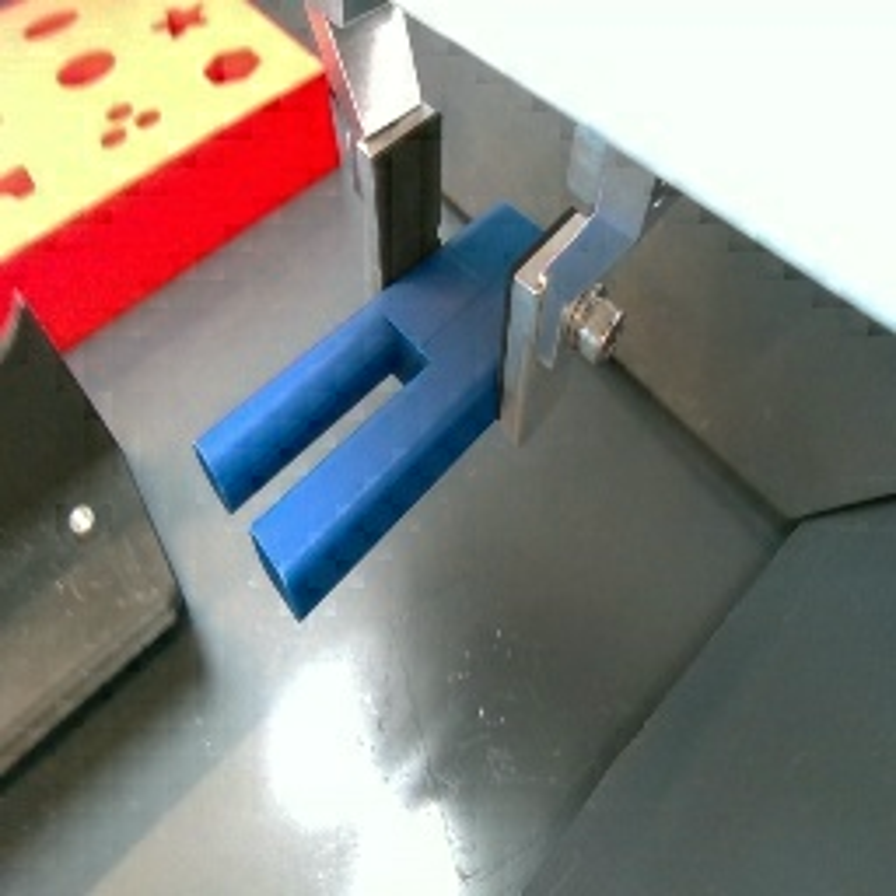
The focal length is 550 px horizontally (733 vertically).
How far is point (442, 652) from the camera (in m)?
0.212
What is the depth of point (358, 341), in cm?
13.6
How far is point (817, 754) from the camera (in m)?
0.148
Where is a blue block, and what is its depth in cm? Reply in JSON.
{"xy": [439, 327], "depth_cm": 13.6}
